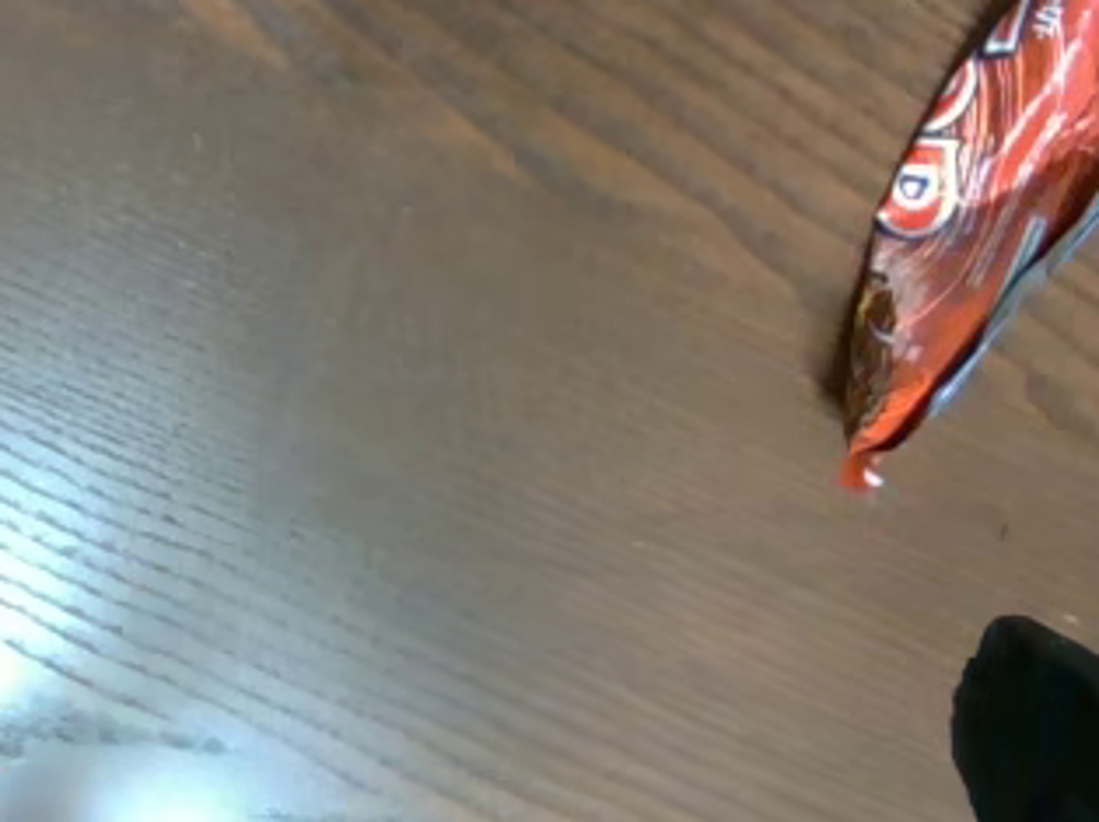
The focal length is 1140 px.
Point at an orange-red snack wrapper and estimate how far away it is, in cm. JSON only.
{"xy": [1027, 152], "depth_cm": 31.5}
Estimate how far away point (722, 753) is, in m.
0.34
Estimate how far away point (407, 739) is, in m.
0.33
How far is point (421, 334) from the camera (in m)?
0.32
